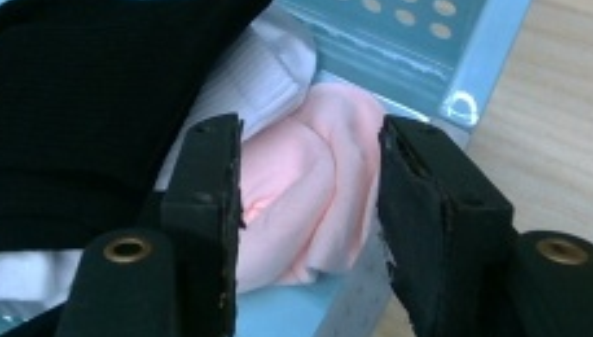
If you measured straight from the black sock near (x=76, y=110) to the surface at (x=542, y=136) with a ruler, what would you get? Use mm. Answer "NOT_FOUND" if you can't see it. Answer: about 185 millimeters
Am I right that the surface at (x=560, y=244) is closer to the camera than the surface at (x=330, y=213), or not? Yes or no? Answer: yes
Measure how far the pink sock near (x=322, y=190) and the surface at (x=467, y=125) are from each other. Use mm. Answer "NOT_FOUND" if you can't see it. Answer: about 74 millimeters
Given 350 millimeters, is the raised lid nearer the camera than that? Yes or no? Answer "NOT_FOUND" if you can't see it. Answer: NOT_FOUND
